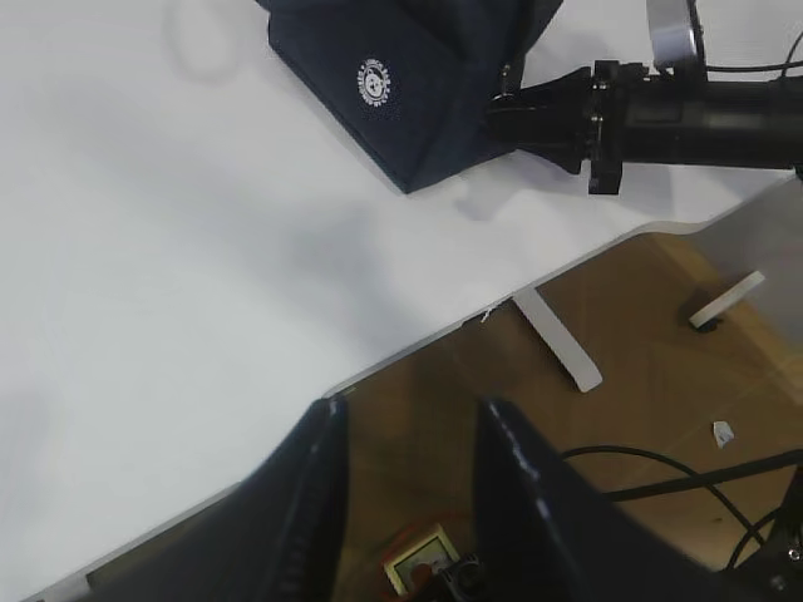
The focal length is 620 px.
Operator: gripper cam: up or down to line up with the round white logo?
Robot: up
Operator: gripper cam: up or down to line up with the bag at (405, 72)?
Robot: up
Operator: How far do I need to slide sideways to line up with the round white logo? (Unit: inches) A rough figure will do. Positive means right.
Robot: -1
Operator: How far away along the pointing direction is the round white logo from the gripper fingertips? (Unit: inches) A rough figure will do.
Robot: 15
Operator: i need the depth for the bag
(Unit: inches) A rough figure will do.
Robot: 17
